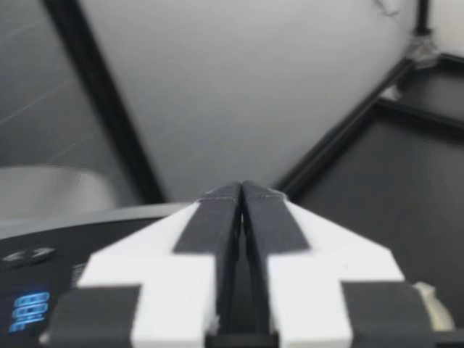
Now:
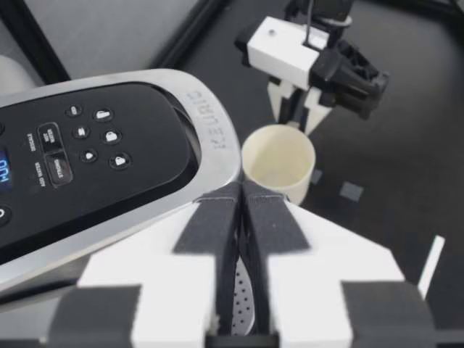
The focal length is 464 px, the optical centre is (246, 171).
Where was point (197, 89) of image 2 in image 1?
hidden
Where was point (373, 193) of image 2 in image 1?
out of view
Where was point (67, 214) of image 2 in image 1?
out of view
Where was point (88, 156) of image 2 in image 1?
hidden
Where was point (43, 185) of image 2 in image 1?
hidden
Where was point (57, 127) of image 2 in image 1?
hidden
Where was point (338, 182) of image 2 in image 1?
out of view
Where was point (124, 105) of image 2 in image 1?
hidden
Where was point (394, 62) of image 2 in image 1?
out of view
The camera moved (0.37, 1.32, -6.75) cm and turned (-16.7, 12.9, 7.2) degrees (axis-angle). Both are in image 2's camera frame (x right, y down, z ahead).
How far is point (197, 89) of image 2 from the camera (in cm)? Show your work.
Same point in image 1: hidden, so can't triangulate
Depth by eye ≈ 26.6 cm
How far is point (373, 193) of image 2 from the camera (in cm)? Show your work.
Same point in image 1: out of view, so can't triangulate
Depth by eye ≈ 53.4 cm
